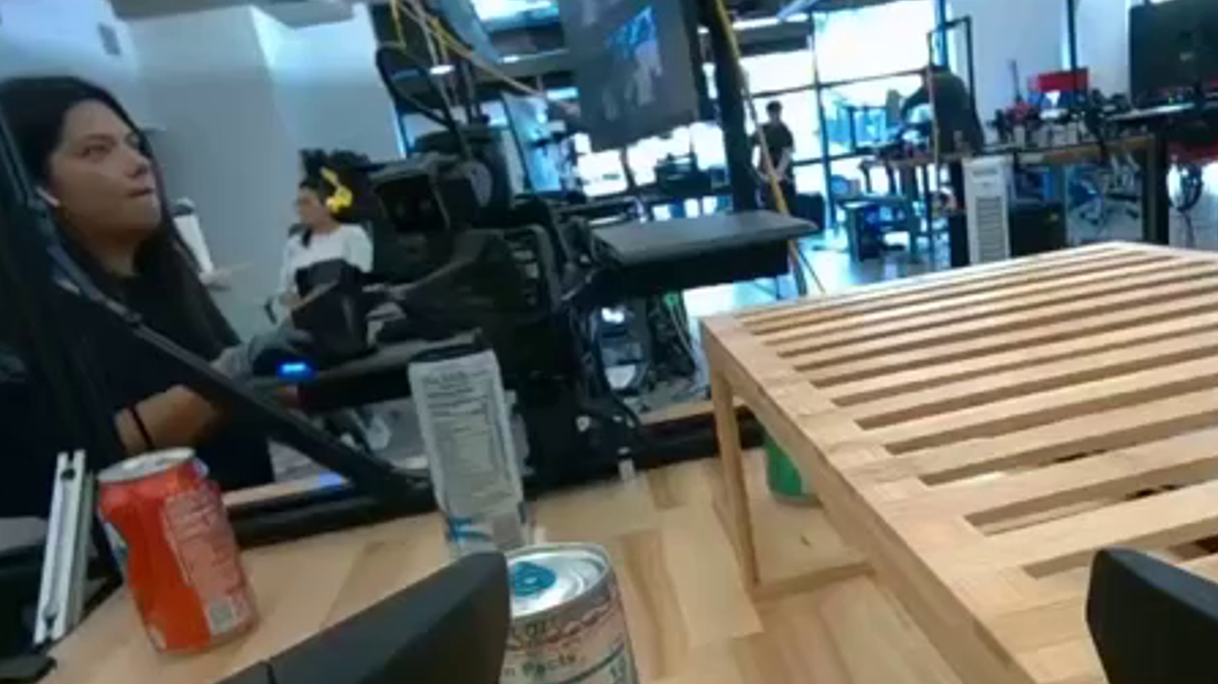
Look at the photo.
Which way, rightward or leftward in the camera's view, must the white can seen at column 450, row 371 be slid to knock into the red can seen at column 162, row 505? Leftward
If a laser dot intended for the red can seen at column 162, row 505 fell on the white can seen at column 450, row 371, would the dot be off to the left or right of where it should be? Right
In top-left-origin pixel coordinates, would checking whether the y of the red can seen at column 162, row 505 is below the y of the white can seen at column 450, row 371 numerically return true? No
